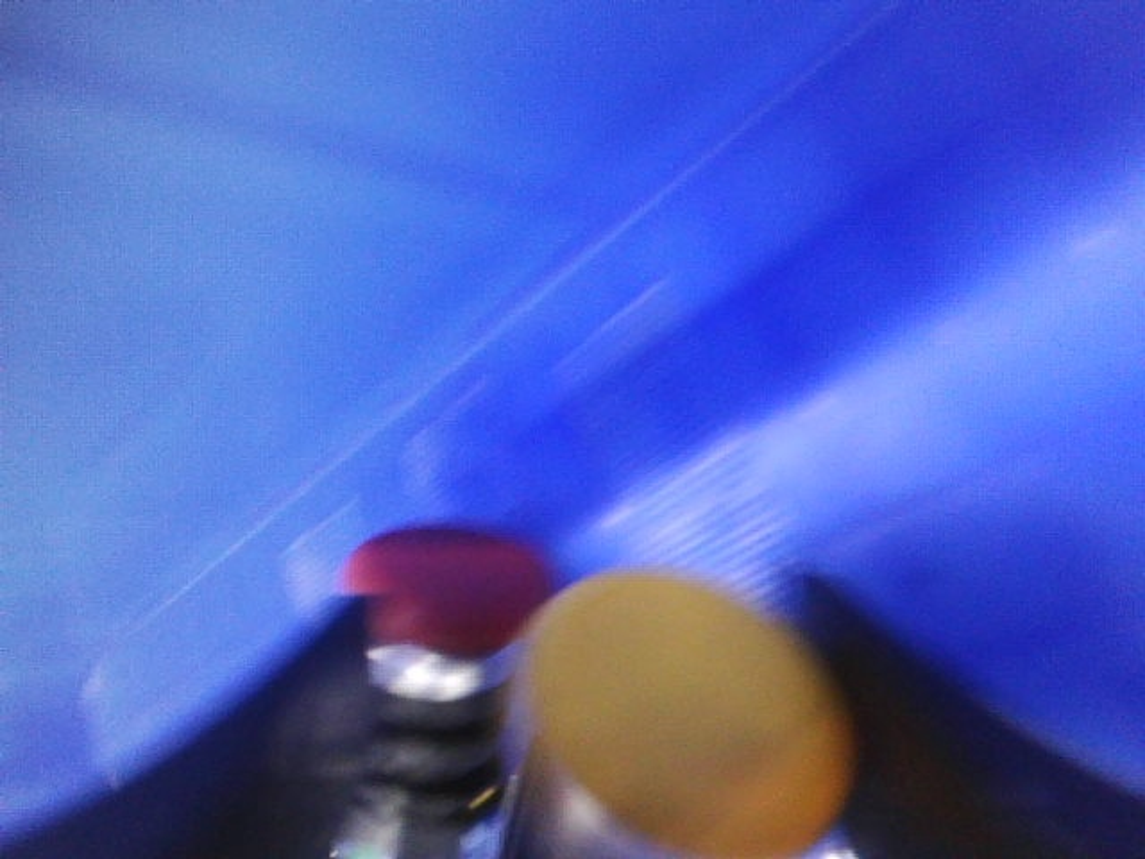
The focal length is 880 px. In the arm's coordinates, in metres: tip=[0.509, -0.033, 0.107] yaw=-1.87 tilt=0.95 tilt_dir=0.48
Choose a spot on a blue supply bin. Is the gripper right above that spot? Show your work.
Blue supply bin: at (737, 294)
Going straight down, the gripper lands at: (589, 651)
Error right in the picture ≈ 0.005 m
Error up in the picture ≈ 0.058 m
Picture right, in the arm's axes = (cos(yaw), sin(yaw)) = (cos(-1.87), sin(-1.87)) = (-0.295, -0.956)
Picture up, in the arm's axes = (-sin(yaw), cos(yaw)) = (0.956, -0.295)
Move = error right × picture right + error up × picture up = 0.005 × (-0.295, -0.956) + 0.058 × (0.956, -0.295) = (0.054, -0.022) m
New position = tip + move = (0.509, -0.033) + (0.054, -0.022) = (0.563, -0.055) m
Length of the move = √(0.054² + (-0.022)²) = 0.058 m
Lined up (within 0.02 m)? 0.058 ≥ 0.02, so no
